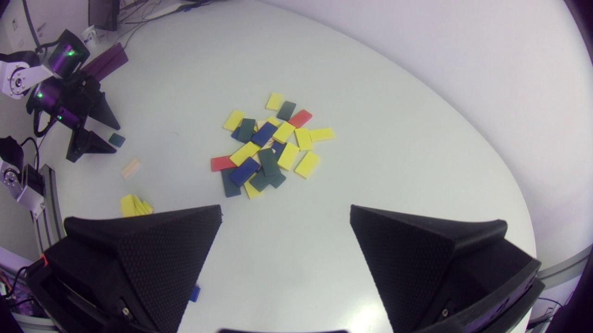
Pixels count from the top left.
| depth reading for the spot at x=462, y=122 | 0.413 m. |
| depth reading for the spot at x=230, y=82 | 0.402 m. |
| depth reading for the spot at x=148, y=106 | 0.357 m. |
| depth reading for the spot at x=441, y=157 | 0.346 m. |
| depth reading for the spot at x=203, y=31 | 0.529 m. |
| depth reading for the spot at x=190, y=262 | 0.075 m. |
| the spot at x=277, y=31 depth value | 0.535 m. |
